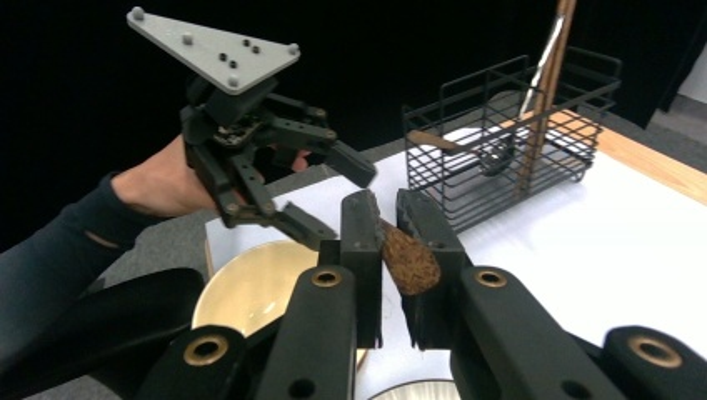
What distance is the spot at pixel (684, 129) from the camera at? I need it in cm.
That's 149.0 cm.

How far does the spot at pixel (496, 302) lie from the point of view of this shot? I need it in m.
Depth: 0.063 m.

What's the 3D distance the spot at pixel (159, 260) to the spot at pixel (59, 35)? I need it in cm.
Roughly 83.1 cm in a straight line.

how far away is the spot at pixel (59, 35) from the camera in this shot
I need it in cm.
84.8 cm.

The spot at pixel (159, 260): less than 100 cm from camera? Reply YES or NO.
NO

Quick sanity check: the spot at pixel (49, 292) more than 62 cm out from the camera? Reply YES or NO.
NO

